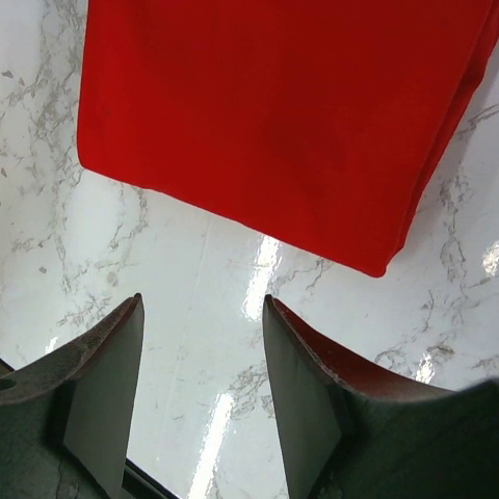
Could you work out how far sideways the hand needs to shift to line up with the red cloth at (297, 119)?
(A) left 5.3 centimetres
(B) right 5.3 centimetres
B
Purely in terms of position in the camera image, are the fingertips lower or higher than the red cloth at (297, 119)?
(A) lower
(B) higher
A
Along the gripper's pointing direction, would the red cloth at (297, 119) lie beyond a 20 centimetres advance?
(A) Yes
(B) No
B
